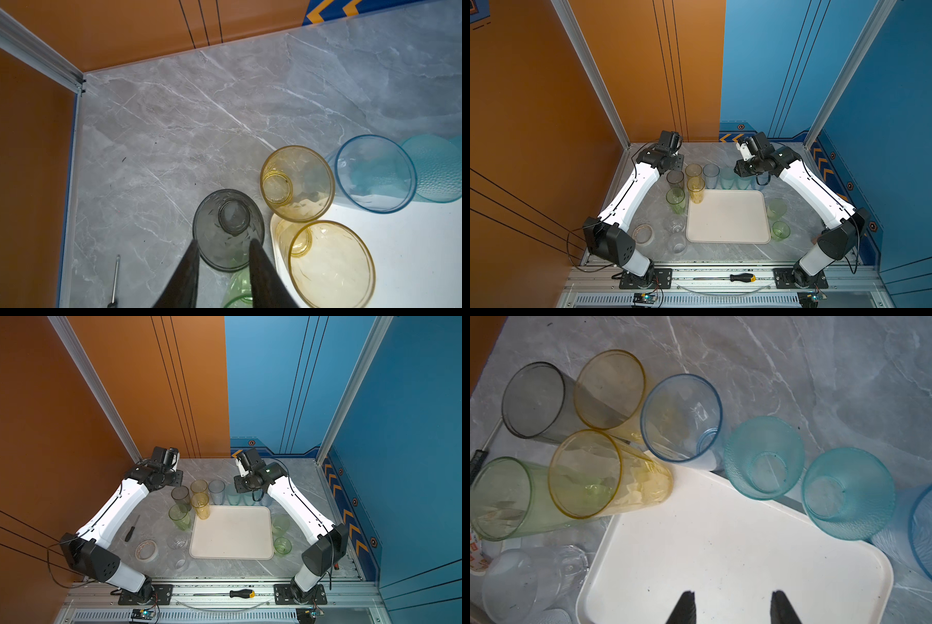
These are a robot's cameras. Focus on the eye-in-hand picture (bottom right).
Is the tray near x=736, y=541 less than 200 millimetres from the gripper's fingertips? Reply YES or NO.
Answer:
NO
